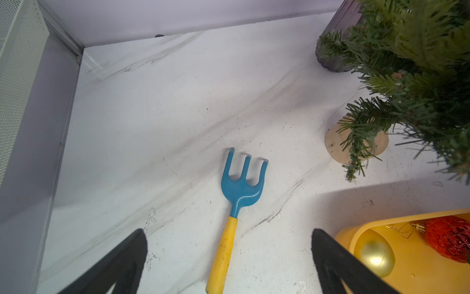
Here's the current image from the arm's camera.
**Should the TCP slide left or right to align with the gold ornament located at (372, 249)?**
Right.

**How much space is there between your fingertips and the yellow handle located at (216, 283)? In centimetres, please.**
19.2 centimetres.

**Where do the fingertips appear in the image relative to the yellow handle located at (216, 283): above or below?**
Above.

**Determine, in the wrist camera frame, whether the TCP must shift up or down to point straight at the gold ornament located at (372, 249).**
Down.

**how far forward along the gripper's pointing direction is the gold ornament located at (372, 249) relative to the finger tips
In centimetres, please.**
7.5 centimetres.

